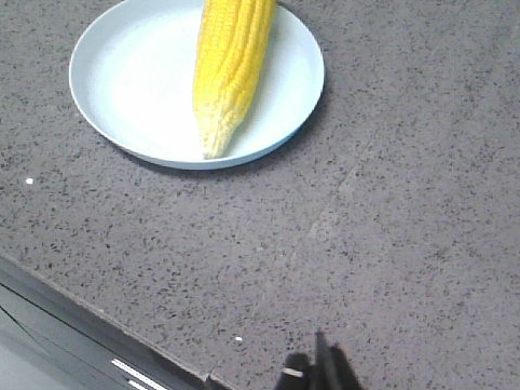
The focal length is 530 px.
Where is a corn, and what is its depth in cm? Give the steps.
Location: (236, 26)
Edge pixels: (196, 71), (256, 82)
Span in pixels = √((256 - 196)² + (82 - 71)²) = 61 px
Real span ≈ 4.3 cm
Depth = focal length × real span / span in pixels = 530 × 4.3 / 61 = 37.4 cm
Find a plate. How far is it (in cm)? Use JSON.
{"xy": [133, 58], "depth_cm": 41.8}
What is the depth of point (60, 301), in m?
0.346
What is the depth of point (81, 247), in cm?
33.5
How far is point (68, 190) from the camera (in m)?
0.355
